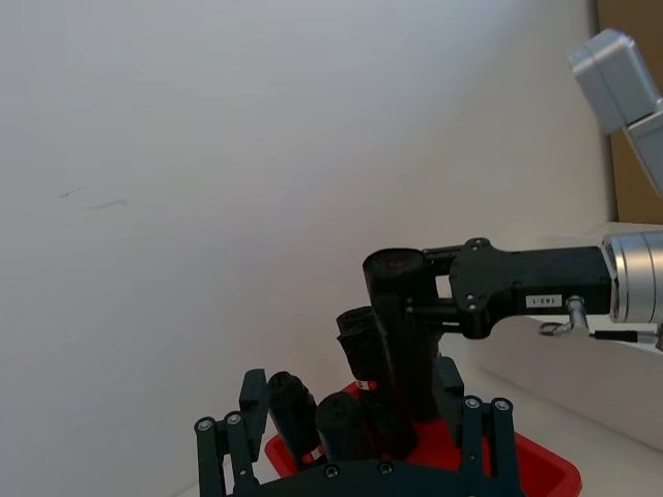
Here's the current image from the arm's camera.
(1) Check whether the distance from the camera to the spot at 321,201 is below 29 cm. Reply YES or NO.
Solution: NO
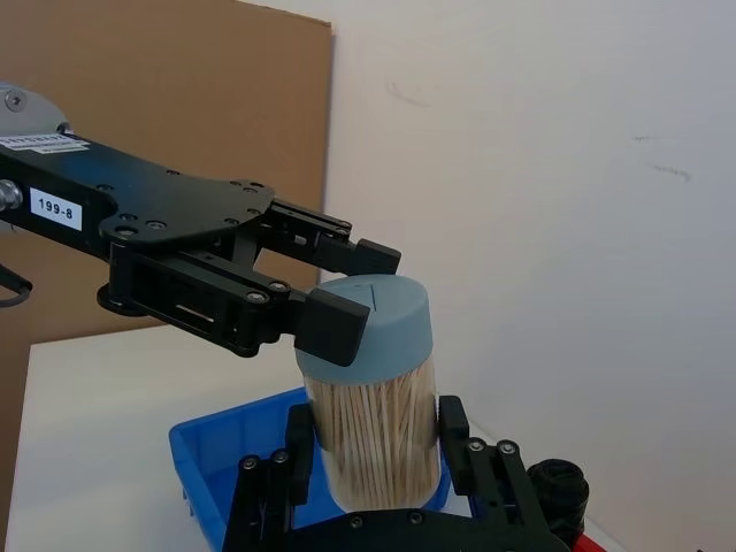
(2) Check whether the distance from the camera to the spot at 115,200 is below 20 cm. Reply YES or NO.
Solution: YES
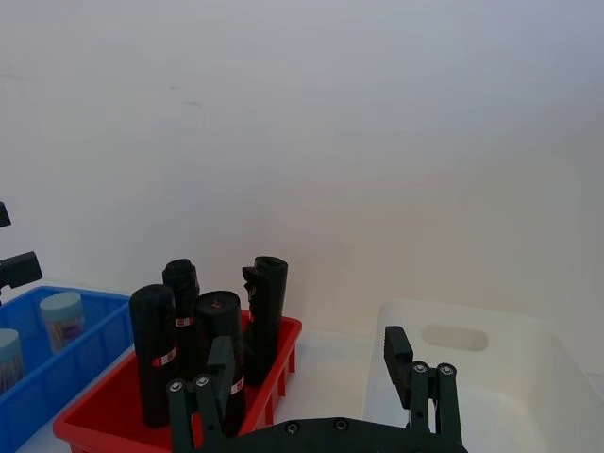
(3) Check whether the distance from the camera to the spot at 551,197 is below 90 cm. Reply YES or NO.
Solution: YES
